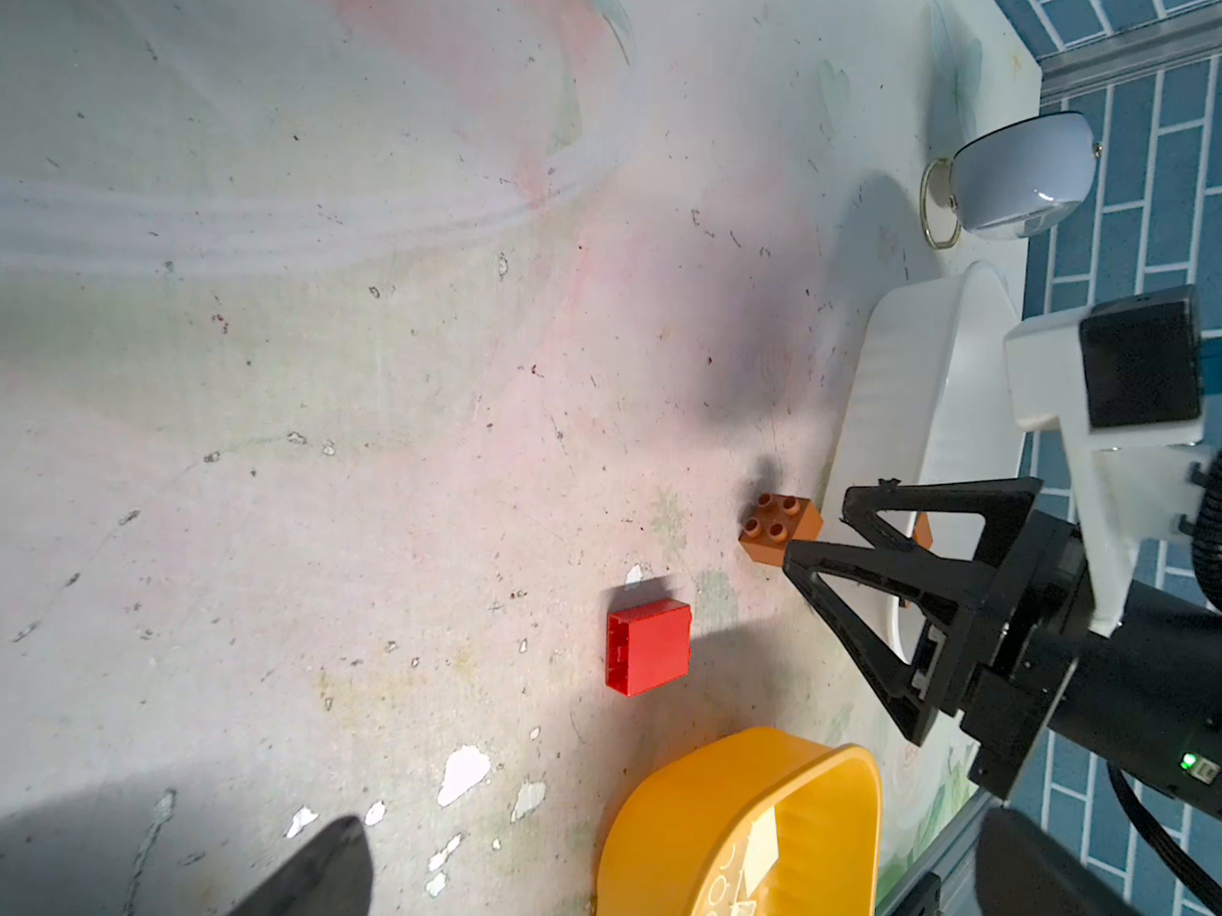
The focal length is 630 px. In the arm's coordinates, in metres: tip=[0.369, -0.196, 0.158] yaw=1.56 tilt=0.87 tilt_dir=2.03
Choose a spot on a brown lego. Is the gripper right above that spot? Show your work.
Brown lego: pixel (784, 508)
Where the gripper would land: (318, 616)
Error right in the picture: about 0.221 m
Error up in the picture: about 0.006 m
Picture right, in the arm's axes = (cos(yaw), sin(yaw)) = (cos(1.56), sin(1.56)) = (0.011, 1.000)
Picture up, in the arm's axes = (-sin(yaw), cos(yaw)) = (-1.000, 0.011)
Move = error right * picture right + error up * picture up = 0.221 * (0.011, 1.000) + 0.006 * (-1.000, 0.011) = (-0.004, 0.221) m
New position = tip + move = (0.369, -0.196) + (-0.004, 0.221) = (0.365, 0.025) m
Distance to move = sqrt((-0.004)^2 + 0.221^2) = 0.221 m
Lined up (within 0.02 m)? 0.221 >= 0.02, so no
